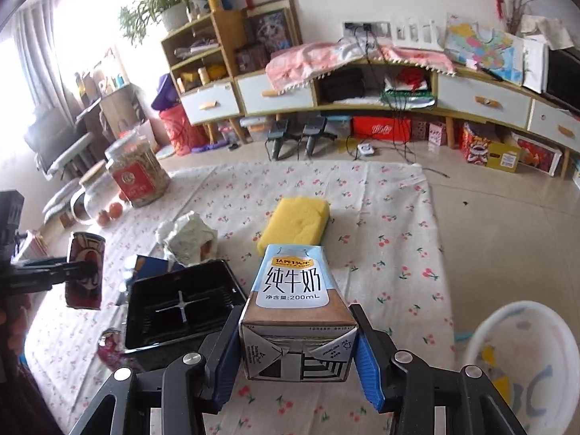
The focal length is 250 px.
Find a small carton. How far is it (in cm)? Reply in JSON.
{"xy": [297, 327], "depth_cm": 8.7}
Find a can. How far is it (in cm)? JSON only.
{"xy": [86, 246], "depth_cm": 19.4}
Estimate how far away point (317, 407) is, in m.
0.170
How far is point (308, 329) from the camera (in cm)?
8.7
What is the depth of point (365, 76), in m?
0.936
